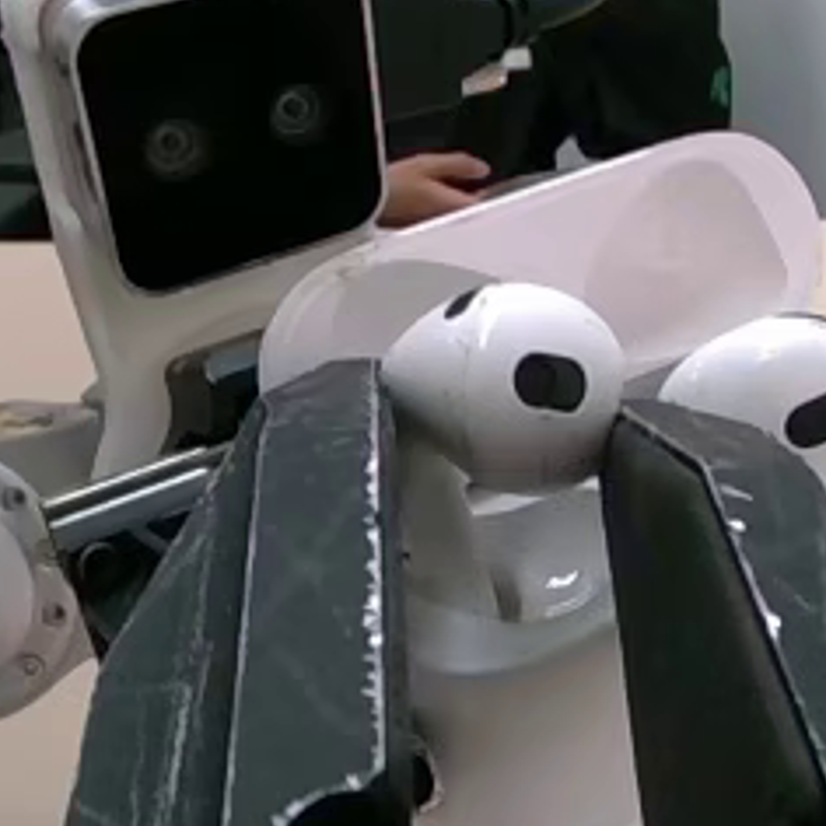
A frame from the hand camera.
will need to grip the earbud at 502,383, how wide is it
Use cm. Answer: 1.6
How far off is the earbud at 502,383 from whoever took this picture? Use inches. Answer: 3.7
